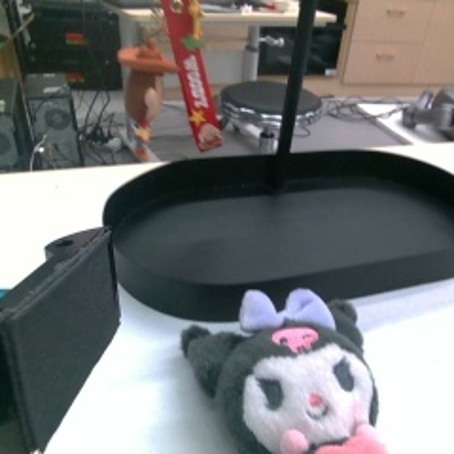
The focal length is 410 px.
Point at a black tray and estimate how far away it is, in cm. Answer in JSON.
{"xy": [350, 222], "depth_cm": 33.7}
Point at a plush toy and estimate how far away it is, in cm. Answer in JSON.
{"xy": [284, 373], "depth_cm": 15.0}
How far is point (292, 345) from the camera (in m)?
0.162
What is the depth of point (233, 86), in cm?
131.5
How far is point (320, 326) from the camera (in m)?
0.176
